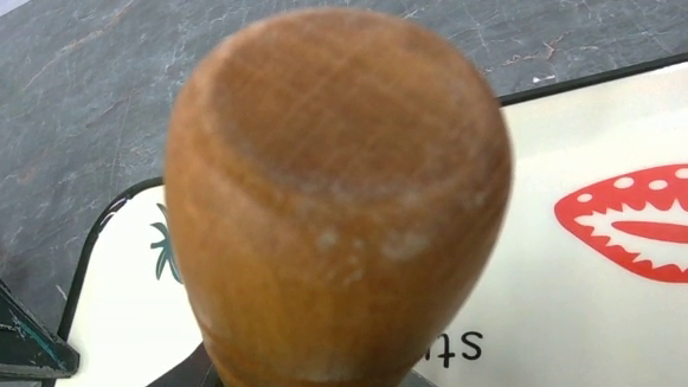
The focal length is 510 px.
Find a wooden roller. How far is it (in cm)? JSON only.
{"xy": [335, 173], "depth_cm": 4.7}
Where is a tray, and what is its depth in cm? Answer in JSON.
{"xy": [629, 318], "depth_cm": 17.2}
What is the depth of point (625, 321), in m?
0.17
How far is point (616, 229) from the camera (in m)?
0.18
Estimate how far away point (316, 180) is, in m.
0.05
